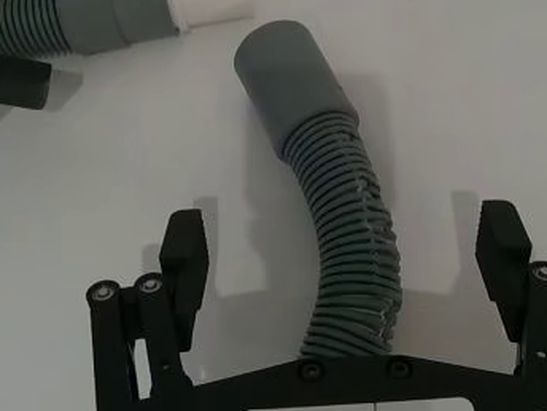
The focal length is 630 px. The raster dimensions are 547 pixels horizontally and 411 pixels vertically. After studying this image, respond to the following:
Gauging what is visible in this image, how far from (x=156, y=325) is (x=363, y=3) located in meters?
0.130

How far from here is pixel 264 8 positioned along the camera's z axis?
0.216 meters

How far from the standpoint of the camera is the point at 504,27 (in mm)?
198

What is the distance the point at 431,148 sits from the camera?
0.617 feet

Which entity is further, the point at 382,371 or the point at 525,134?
the point at 525,134

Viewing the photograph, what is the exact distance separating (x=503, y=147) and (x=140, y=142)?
4.52 inches

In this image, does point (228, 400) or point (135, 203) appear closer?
point (228, 400)

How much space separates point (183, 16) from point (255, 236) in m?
0.077

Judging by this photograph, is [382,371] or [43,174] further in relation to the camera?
[43,174]

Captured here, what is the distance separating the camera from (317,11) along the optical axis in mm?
212

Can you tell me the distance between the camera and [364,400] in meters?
0.113

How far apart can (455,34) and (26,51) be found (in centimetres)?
14.1

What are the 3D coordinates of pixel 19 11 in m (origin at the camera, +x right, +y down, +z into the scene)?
(-0.080, -0.062, 0.200)

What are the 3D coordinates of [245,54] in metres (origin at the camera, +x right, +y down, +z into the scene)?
(-0.008, -0.045, 0.184)

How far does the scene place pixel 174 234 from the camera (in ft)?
0.542

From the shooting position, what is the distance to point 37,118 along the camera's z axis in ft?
0.710

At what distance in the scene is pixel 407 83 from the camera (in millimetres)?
197

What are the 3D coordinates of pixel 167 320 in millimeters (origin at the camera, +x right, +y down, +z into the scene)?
(-24, 26, 145)

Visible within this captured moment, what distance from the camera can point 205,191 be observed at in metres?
0.196

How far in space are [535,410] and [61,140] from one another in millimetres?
166

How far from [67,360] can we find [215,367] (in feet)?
0.142
